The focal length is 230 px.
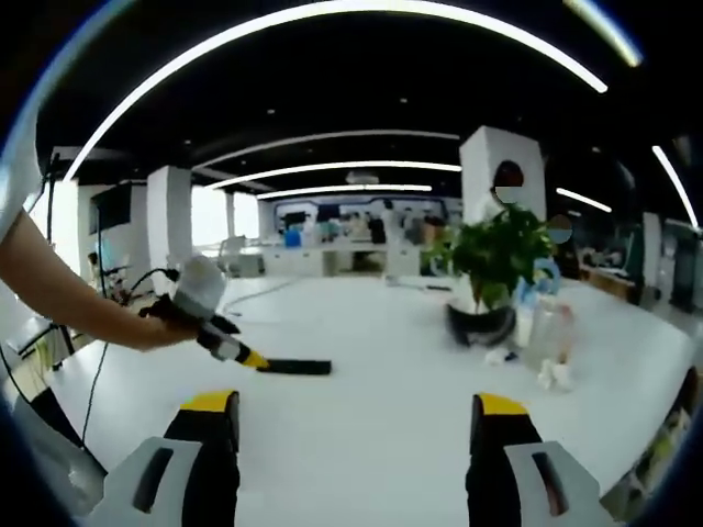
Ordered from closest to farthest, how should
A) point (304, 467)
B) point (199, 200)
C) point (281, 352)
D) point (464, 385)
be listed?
point (304, 467) < point (464, 385) < point (281, 352) < point (199, 200)

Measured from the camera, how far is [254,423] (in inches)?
10.63

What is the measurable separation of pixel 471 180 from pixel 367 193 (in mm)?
2959

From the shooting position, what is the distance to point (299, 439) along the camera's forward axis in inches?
9.83

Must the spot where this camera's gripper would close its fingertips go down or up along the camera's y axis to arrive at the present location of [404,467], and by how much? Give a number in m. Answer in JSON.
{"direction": "down", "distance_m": 0.156}

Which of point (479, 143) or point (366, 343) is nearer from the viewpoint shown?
point (366, 343)

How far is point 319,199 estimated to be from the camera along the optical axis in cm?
551.3

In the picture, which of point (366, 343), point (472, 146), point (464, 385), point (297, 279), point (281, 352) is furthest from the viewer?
point (472, 146)

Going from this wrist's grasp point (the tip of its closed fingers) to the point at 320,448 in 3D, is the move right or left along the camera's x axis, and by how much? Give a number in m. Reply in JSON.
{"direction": "left", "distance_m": 0.053}

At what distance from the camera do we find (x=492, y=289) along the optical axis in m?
0.472

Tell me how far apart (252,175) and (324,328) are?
18.631 feet

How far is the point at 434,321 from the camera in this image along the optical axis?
2.019 ft

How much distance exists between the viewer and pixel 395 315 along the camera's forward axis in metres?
0.671

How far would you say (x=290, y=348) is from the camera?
0.495m

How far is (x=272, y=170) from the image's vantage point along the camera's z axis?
4949mm

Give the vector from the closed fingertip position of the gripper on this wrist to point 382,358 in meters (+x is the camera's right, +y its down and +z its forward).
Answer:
(0.048, 0.094, 0.322)

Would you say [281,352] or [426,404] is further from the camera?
[281,352]

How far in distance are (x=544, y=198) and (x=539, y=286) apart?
3290mm

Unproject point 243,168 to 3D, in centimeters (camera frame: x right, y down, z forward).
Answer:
(-263.3, -278.2, 462.6)

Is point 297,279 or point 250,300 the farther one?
point 297,279

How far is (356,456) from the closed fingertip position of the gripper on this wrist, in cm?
18.1

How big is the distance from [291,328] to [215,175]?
18.706 ft

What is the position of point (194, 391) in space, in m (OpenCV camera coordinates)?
(-0.284, 0.193, 0.314)

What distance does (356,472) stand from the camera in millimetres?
200

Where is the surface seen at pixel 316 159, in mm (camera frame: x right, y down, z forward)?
(-827, -2850, 4720)

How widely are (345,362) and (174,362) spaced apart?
0.394m

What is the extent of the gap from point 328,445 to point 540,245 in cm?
53.1
